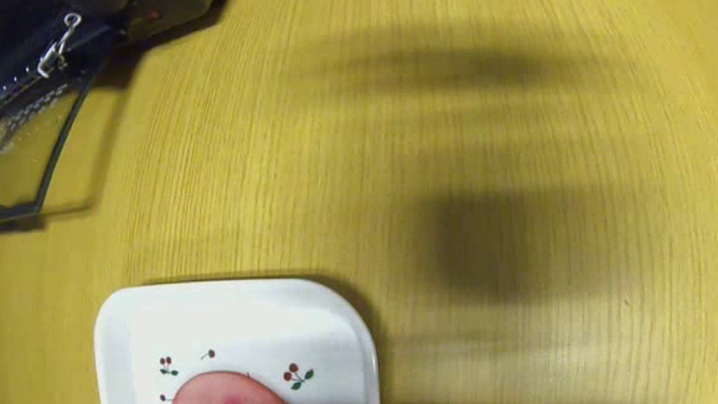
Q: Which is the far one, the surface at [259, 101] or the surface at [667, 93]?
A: The surface at [259, 101].
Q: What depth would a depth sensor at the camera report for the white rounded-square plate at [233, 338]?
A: 6.3 in.
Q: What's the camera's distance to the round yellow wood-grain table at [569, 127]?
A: 5.8 in.
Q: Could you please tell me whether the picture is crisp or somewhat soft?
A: Somewhat soft and slightly blurry
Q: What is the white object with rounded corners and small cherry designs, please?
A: A plate or tray
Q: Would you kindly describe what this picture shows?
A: A white, cherry-patterned plate with a rounded pinkish-red object on it sits on a yellowish wood-grain surface, with a dark object with a clear panel at the upper left.
